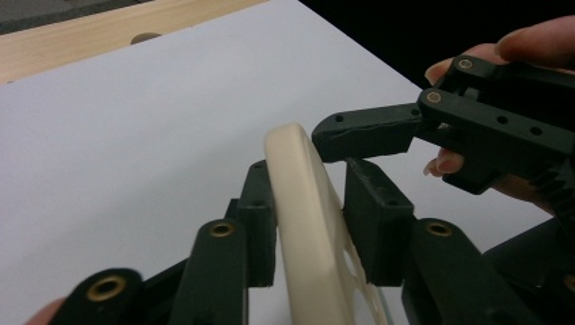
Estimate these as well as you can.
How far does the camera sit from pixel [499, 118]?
4.0 inches
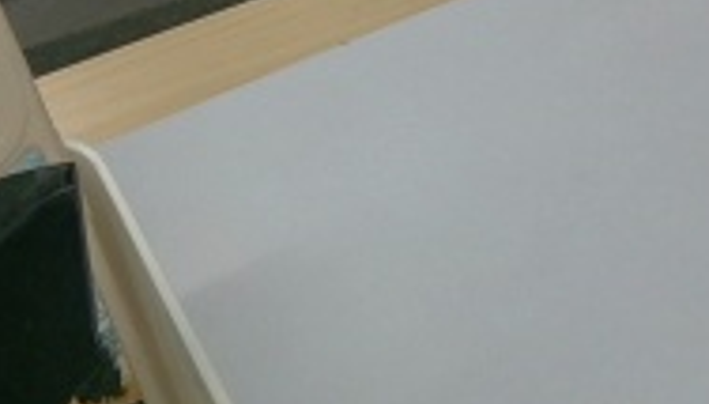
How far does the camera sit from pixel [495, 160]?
14.5 inches
